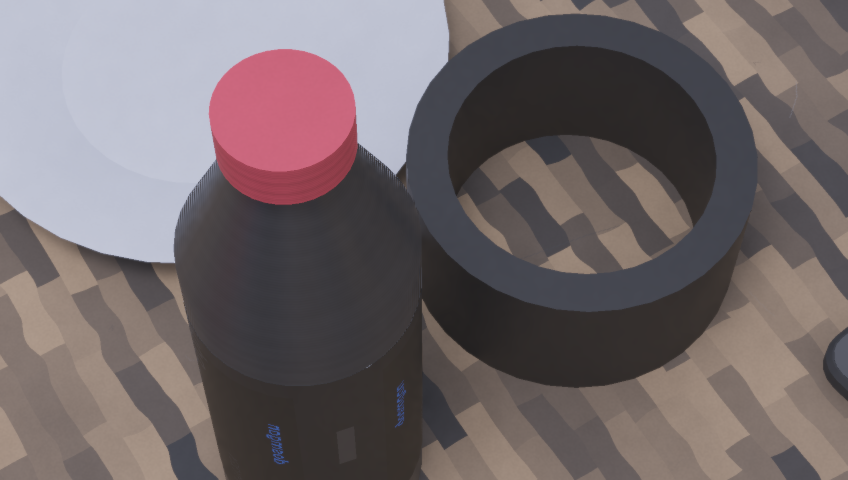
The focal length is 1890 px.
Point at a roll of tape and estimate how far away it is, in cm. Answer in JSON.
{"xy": [601, 101], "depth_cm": 57.6}
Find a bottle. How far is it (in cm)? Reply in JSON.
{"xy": [302, 282], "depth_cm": 40.8}
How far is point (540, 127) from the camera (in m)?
0.589
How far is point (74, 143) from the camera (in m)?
0.586
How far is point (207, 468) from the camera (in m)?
0.539
